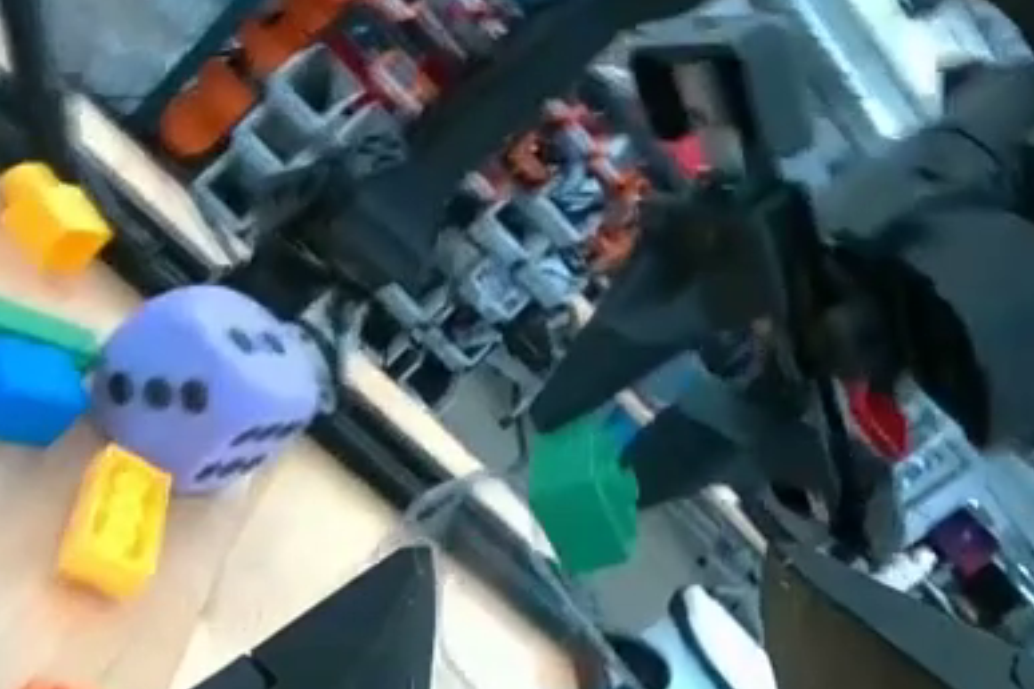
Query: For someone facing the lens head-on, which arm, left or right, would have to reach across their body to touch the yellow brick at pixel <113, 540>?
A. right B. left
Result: B
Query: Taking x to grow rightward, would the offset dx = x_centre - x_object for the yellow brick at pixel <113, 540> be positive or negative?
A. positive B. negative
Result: A
